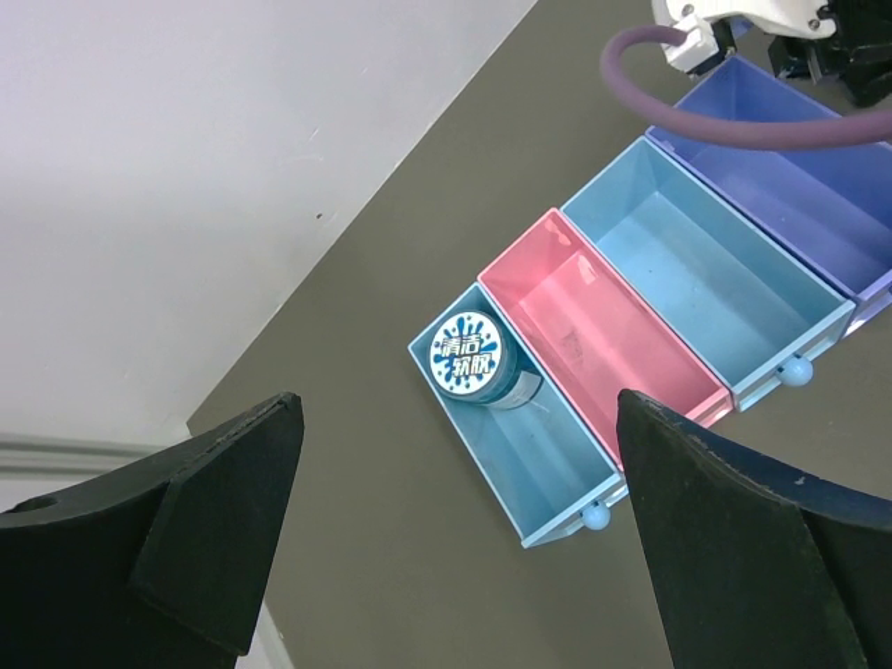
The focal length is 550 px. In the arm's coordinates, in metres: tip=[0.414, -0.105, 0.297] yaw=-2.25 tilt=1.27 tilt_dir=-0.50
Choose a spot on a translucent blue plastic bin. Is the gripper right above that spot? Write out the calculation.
Translucent blue plastic bin: at (823, 202)
Going straight down, the gripper lands at: (660, 481)
Error right in the image ≈ 0.129 m
Error up in the image ≈ 0.173 m
Image right, in the arm's axes = (cos(yaw), sin(yaw)) = (cos(-2.25), sin(-2.25)) = (-0.628, -0.778)
Image up, in the arm's axes = (-sin(yaw), cos(yaw)) = (0.778, -0.628)
Move = error right × image right + error up × image up = 0.129 × (-0.628, -0.778) + 0.173 × (0.778, -0.628) = (0.054, -0.209) m
New position = tip + move = (0.414, -0.105) + (0.054, -0.209) = (0.468, -0.314) m
Distance to move = √(0.054² + (-0.209)²) = 0.216 m
Lined up (within 0.02 m)? 0.216 ≥ 0.02, so no
